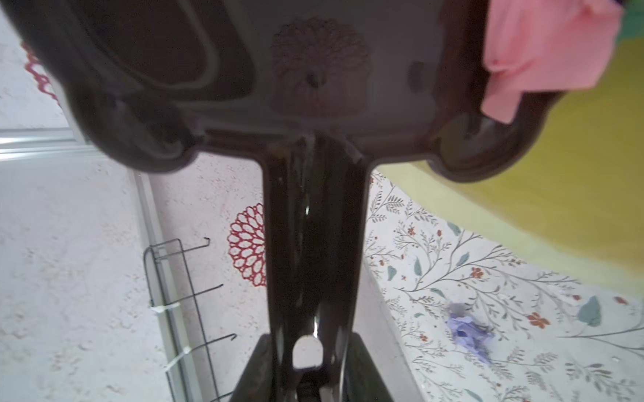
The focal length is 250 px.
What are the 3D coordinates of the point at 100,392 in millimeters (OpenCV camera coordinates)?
(-289, 235, 300)

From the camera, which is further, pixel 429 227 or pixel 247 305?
pixel 247 305

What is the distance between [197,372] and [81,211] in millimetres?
296

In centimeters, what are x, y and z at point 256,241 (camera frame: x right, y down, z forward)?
(-13.6, 7.8, 49.3)

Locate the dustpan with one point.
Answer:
(313, 64)

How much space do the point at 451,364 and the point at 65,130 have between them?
0.716 m

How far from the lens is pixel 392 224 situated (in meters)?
0.458

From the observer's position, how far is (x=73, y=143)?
0.376 metres

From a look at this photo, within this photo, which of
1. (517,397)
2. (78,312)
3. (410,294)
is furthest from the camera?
(410,294)

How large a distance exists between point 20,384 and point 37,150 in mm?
301

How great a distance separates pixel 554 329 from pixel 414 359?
0.242m

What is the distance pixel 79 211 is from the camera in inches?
14.42

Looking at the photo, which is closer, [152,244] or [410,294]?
[152,244]

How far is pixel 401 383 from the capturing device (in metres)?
0.525

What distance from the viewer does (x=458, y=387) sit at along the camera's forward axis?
40.9cm

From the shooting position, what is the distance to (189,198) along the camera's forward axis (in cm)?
46.2

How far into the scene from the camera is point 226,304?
16.51 inches

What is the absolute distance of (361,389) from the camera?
63mm
